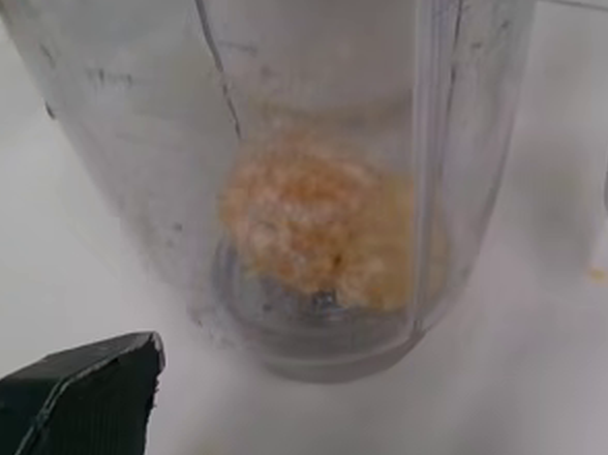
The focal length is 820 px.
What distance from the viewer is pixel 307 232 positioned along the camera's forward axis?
21.4 cm

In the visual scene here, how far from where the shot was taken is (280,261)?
0.731 feet

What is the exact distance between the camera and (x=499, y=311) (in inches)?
10.22

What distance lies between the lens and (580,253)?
10.63 inches

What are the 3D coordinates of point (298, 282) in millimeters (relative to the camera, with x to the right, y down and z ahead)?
(-1, 16, 231)

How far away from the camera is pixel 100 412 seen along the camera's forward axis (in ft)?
0.27

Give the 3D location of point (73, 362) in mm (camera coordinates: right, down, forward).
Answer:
(-24, 14, 86)

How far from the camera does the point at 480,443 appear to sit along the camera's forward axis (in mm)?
229

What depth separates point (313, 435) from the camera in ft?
0.79

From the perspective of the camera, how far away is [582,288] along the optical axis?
0.26m

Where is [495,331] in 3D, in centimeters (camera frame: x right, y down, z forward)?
(6.1, 3.3, 25.5)

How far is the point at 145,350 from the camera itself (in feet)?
0.33
